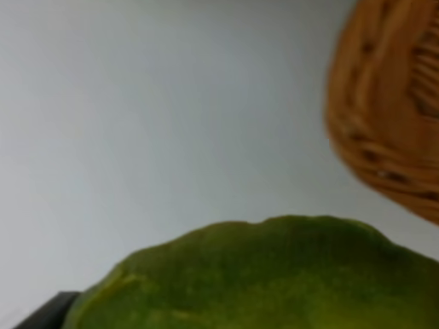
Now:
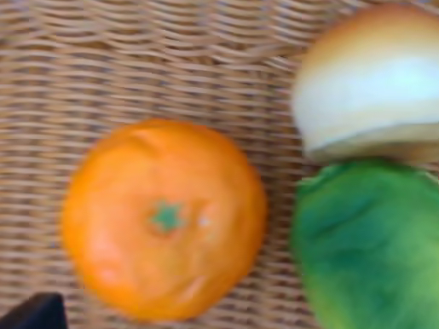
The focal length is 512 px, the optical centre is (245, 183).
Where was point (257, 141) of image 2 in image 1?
out of view
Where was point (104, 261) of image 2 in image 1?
out of view
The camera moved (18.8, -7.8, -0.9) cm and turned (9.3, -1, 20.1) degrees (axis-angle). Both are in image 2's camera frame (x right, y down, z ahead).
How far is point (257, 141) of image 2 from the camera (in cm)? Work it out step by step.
Same point in image 1: out of view, so can't triangulate
Estimated depth ≈ 22.3 cm
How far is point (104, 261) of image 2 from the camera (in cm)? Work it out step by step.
Same point in image 1: out of view, so can't triangulate
Estimated depth ≈ 16.8 cm
